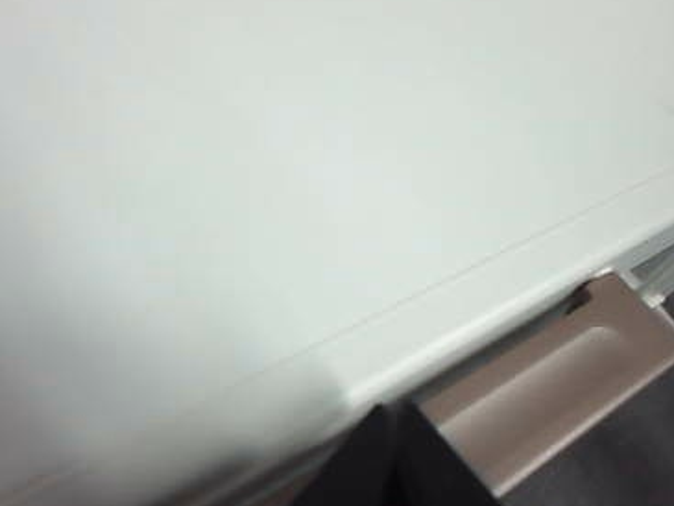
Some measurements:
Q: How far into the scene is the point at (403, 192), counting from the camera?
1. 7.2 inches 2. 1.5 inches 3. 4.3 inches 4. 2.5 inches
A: 1. 7.2 inches
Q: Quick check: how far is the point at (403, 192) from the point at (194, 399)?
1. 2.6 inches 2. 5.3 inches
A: 1. 2.6 inches
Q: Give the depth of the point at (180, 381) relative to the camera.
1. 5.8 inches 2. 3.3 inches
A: 1. 5.8 inches
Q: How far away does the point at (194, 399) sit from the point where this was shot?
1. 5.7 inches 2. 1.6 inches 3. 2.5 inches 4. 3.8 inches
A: 1. 5.7 inches
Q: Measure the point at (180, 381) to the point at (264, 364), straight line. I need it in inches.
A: 0.6 inches
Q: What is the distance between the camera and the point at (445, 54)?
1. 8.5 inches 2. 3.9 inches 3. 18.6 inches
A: 1. 8.5 inches
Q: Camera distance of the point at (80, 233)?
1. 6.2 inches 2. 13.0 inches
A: 1. 6.2 inches
